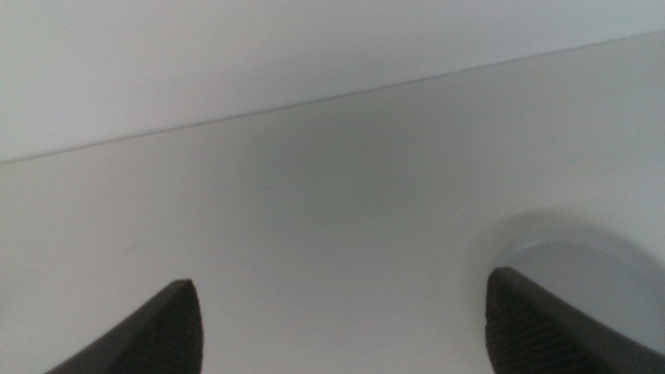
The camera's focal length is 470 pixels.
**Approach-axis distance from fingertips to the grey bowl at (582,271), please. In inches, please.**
12.6 inches

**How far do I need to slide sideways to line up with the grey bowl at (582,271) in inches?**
right by 9.9 inches

